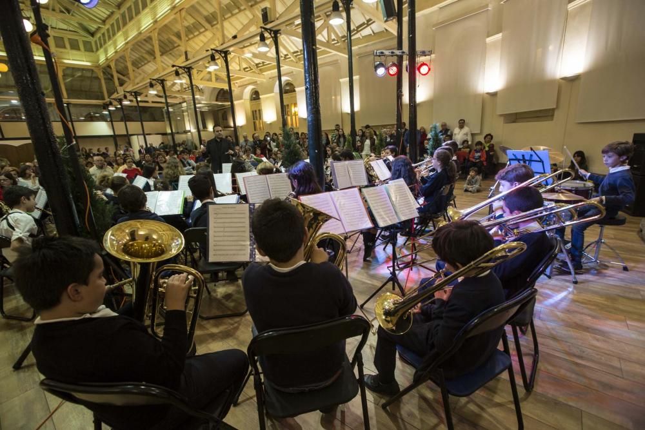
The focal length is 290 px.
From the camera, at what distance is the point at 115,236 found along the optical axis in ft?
5.08

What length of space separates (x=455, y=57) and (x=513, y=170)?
863 cm

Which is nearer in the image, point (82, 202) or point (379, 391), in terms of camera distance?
point (379, 391)

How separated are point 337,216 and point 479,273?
1297 millimetres

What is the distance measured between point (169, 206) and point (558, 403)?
416cm

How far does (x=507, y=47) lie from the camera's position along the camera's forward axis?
26.5ft

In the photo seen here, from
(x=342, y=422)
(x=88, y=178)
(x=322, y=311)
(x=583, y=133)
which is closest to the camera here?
(x=322, y=311)

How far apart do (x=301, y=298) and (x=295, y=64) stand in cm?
1518

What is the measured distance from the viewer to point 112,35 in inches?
658

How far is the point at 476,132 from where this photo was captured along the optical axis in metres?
9.60

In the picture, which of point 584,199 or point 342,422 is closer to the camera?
point 342,422

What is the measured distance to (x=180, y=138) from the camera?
2395cm

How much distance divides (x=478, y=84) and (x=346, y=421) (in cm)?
1041

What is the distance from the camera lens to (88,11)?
1681 centimetres

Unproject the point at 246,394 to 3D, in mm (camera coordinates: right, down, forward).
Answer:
(-523, 1226, 1967)

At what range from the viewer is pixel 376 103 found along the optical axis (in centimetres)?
1274

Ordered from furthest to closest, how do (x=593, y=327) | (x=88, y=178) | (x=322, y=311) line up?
(x=88, y=178), (x=593, y=327), (x=322, y=311)

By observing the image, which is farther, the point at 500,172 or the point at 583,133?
the point at 583,133

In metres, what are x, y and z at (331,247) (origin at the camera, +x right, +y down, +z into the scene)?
(0.10, 0.37, 3.31)

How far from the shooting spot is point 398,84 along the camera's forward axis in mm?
6086

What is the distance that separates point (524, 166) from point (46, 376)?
3616 mm

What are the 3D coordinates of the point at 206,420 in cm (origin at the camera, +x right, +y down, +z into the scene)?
(-50, 88, 123)

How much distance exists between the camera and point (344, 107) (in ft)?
46.7
